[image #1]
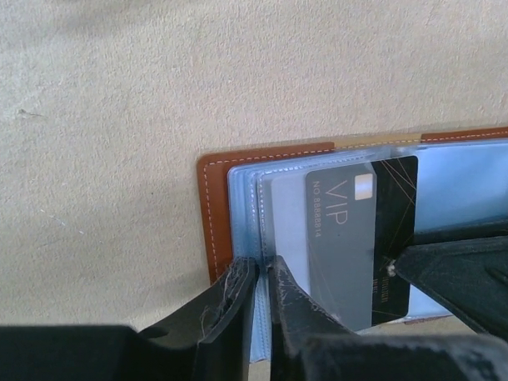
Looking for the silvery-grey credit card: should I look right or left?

right

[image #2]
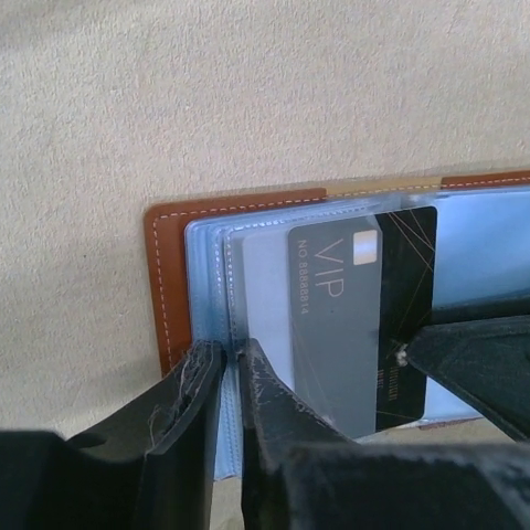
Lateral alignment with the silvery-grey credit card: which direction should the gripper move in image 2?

right

